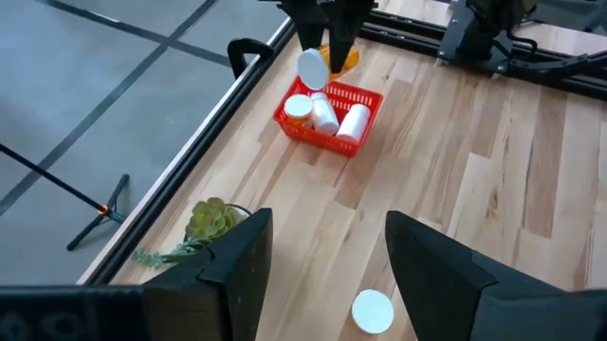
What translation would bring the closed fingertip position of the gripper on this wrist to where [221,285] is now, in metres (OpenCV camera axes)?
(-0.027, 0.003, -0.050)

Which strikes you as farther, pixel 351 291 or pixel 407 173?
pixel 407 173

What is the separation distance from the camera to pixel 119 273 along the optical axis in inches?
17.09

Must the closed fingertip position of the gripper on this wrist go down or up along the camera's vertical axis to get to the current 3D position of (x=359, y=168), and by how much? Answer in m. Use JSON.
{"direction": "up", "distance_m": 0.027}

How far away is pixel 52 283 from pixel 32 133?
0.919 meters

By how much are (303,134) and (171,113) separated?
1.442 metres

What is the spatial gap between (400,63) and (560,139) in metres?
0.305

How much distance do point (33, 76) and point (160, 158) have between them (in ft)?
3.825

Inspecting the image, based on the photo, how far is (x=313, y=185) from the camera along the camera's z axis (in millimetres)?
491

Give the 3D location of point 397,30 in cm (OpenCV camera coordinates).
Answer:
(19.7, -30.5, 65.3)

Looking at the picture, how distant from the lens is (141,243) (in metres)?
0.456

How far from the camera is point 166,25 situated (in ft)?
6.934

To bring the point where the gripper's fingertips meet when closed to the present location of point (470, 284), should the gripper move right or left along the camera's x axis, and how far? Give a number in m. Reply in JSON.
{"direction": "right", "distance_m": 0.024}

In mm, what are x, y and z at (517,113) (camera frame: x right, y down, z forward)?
(376, -107, 541)

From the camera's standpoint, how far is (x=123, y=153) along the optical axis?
62.46 inches

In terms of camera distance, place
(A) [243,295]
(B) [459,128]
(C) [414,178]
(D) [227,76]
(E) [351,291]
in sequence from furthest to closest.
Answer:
(D) [227,76] > (B) [459,128] > (C) [414,178] > (E) [351,291] > (A) [243,295]

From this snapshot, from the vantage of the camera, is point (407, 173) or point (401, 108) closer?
point (407, 173)

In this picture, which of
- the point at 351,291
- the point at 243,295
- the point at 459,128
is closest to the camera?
the point at 243,295

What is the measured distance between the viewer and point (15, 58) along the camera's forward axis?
2006 millimetres

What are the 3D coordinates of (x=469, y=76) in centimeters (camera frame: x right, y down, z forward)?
(31.6, -18.8, 58.9)

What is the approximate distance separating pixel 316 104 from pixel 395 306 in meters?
0.328

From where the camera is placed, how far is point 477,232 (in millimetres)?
439

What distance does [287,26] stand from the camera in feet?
2.180

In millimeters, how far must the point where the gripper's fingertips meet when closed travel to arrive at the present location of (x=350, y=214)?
361

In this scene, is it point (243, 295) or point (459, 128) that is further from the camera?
point (459, 128)

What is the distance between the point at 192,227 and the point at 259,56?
386 millimetres

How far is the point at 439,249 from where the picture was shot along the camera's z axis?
0.076 m
